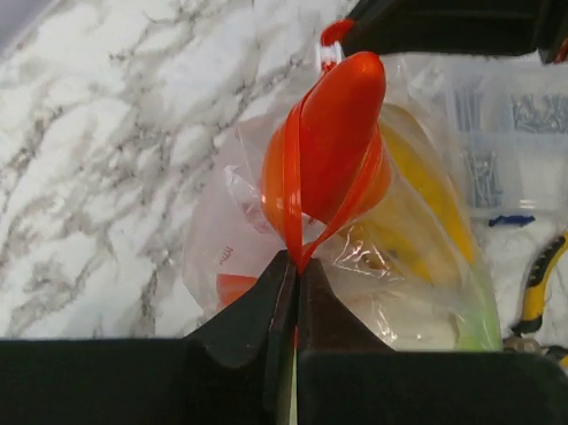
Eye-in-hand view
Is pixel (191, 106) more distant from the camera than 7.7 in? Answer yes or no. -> Yes.
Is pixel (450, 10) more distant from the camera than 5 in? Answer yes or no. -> Yes.
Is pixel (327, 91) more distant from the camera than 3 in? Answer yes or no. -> Yes.
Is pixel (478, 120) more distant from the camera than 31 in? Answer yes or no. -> No.
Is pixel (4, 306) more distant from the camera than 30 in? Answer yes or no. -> No.
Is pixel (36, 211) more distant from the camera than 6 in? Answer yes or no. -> Yes.
